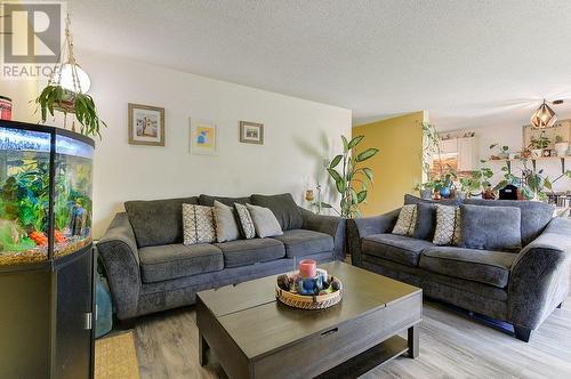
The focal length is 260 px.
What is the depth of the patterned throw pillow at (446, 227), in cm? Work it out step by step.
Endpoints: (449, 205), (445, 245)
Actual size: about 38.4 cm
Apparent size = sqrt((449 - 445)^2 + (245 - 205)^2) = 40 px
Distance = focal length * actual size / apparent size = 260 * 38.4 / 40 = 249.6 cm
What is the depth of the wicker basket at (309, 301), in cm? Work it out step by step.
Endpoints: (277, 299), (342, 290)
Actual size: about 33.5 cm
Apparent size = sqrt((342 - 277)^2 + (299 - 290)^2) = 66 px
Distance = focal length * actual size / apparent size = 260 * 33.5 / 66 = 132.0 cm
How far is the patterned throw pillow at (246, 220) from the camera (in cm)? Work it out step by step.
Endpoints: (240, 203), (250, 238)
Actual size: about 38.6 cm
Apparent size = sqrt((250 - 240)^2 + (238 - 203)^2) = 36 px
Distance = focal length * actual size / apparent size = 260 * 38.6 / 36 = 278.8 cm
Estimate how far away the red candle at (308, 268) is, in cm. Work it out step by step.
Endpoints: (307, 259), (307, 278)
Actual size: about 10.4 cm
Apparent size = 278 - 259 = 19 px
Distance = focal length * actual size / apparent size = 260 * 10.4 / 19 = 142.3 cm
